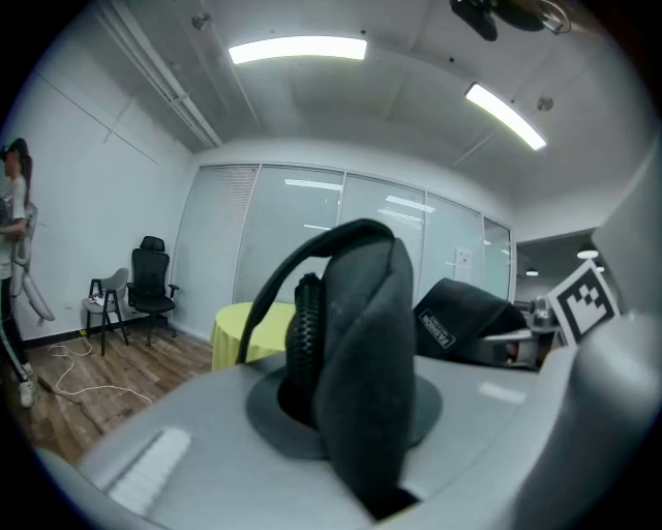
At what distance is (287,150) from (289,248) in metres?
1.37

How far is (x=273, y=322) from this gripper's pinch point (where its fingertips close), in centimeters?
108.2

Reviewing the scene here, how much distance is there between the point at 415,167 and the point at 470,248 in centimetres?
145.6

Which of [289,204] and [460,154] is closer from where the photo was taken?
[289,204]

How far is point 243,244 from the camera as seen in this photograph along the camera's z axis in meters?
1.68

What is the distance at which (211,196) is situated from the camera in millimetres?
1691

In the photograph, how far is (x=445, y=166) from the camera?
193.8cm

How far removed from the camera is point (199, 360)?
1297mm

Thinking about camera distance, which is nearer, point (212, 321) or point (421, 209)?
point (212, 321)

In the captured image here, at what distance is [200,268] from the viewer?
5.326ft

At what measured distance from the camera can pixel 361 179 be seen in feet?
6.02

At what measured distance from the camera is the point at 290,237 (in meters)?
1.73

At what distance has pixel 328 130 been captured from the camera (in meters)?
1.84

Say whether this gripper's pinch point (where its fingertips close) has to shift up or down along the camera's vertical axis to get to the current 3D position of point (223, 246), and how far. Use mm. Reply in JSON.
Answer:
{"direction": "up", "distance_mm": 274}

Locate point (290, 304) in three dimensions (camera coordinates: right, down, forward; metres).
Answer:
(-0.465, 0.431, 1.624)

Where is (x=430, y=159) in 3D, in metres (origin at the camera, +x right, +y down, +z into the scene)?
(1.518, -1.639, 1.923)

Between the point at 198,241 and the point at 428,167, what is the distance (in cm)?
340.9

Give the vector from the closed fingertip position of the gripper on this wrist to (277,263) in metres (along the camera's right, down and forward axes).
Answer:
(-0.631, -0.071, 1.587)

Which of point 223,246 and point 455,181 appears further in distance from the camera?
point 455,181

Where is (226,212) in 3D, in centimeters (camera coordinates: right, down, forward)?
(-135.1, -66.2, 169.0)

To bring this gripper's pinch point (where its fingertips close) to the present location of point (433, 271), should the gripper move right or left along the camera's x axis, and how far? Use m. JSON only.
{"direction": "right", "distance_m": 1.297}

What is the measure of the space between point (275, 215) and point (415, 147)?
232.1 cm

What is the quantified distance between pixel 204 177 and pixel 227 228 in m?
0.99

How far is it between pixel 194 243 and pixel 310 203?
1608 millimetres

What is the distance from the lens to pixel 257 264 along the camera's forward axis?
1.68 m
